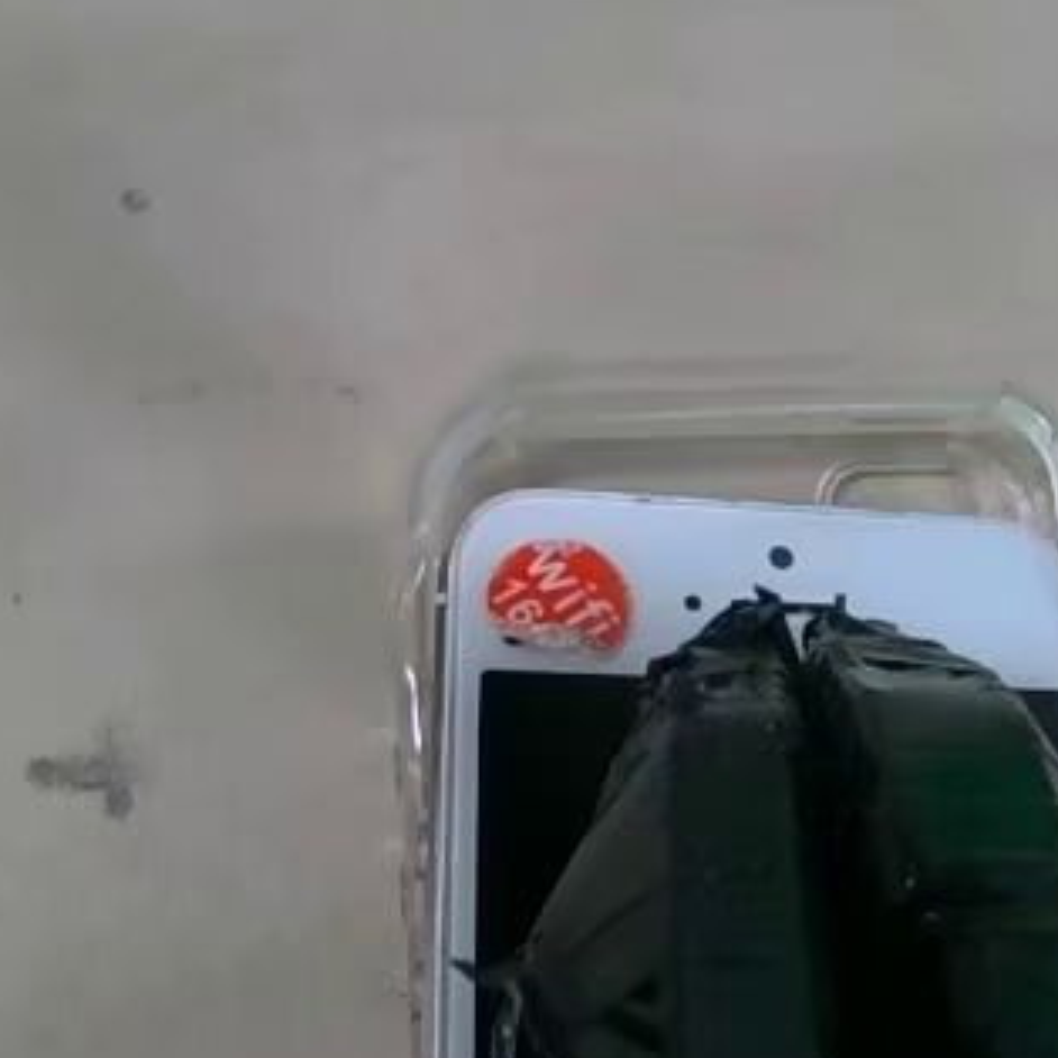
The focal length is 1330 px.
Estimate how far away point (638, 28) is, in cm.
13.0
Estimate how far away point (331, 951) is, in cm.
9.9
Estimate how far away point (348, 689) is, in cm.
10.7
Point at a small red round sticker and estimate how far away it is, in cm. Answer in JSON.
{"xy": [561, 594], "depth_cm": 10.4}
